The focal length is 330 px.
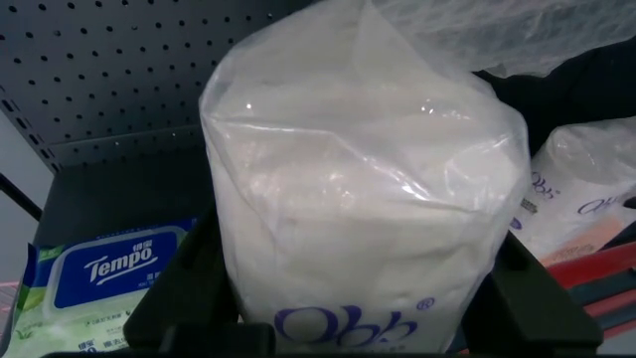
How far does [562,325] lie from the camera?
0.235 ft

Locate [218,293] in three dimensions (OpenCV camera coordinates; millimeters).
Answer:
(-25, 27, 81)

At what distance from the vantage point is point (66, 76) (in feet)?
1.24

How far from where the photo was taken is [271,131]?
6.9 centimetres

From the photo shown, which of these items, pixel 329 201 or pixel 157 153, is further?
pixel 157 153

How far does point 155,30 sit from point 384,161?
15.79 inches

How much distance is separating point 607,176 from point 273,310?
12.16 inches

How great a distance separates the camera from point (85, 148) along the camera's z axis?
17.60 inches

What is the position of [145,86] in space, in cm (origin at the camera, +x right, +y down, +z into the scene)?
(-21.8, -12.4, 41.0)

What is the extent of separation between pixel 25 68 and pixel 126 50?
10.9cm

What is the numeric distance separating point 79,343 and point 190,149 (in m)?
0.29

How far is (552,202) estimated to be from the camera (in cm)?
29.3

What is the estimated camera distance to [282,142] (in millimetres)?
68

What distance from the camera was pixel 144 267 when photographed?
0.29 metres

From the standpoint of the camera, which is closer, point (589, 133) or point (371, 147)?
point (371, 147)

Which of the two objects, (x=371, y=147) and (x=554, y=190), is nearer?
(x=371, y=147)

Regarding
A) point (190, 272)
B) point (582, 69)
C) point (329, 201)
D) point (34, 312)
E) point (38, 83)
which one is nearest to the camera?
point (329, 201)

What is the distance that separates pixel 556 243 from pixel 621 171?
0.311 feet

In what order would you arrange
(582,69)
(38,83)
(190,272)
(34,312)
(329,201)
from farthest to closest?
(582,69) → (38,83) → (34,312) → (190,272) → (329,201)

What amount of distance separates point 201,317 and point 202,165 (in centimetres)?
42.3

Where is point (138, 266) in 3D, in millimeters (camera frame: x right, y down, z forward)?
(-163, 75, 295)

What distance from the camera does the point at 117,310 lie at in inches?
10.67

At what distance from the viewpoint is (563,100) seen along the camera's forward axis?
0.63 m
